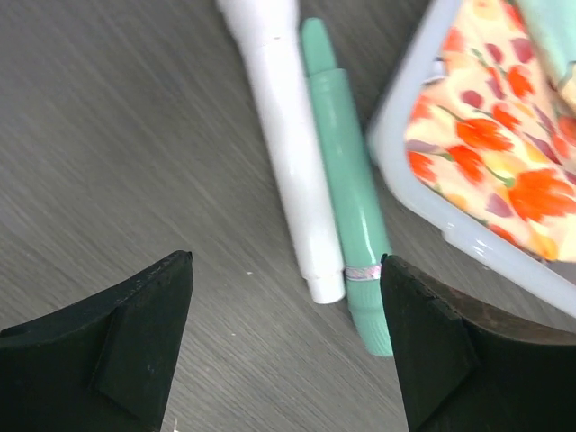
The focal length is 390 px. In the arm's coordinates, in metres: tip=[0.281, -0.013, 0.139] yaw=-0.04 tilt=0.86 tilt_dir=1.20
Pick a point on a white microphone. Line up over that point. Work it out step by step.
White microphone: at (288, 152)
Spot straight below the gripper: (223, 231)
Error right in the picture ≈ 0.036 m
Error up in the picture ≈ 0.051 m
Picture right, in the arm's axes = (cos(yaw), sin(yaw)) = (cos(-0.04), sin(-0.04)) = (0.999, -0.040)
Picture up, in the arm's axes = (-sin(yaw), cos(yaw)) = (0.040, 0.999)
Move = error right · picture right + error up · picture up = 0.036 · (0.999, -0.040) + 0.051 · (0.040, 0.999) = (0.038, 0.050) m
Goal = tip + move = (0.281, -0.013) + (0.038, 0.050) = (0.319, 0.037) m
Distance to move = √(0.038² + 0.050²) = 0.063 m
Lined up to begin with (within 0.02 m)? 0.063 ≥ 0.02, so no
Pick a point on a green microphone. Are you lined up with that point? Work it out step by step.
Green microphone: at (351, 189)
Spot straight below the gripper: (223, 231)
Error right in the picture ≈ 0.079 m
Error up in the picture ≈ 0.028 m
Picture right, in the arm's axes = (cos(yaw), sin(yaw)) = (cos(-0.04), sin(-0.04)) = (0.999, -0.040)
Picture up, in the arm's axes = (-sin(yaw), cos(yaw)) = (0.040, 0.999)
Move = error right · picture right + error up · picture up = 0.079 · (0.999, -0.040) + 0.028 · (0.040, 0.999) = (0.080, 0.025) m
Goal = tip + move = (0.281, -0.013) + (0.080, 0.025) = (0.361, 0.012) m
Distance to move = √(0.080² + 0.025²) = 0.084 m
Lined up (within 0.02 m)? 0.084 ≥ 0.02, so no
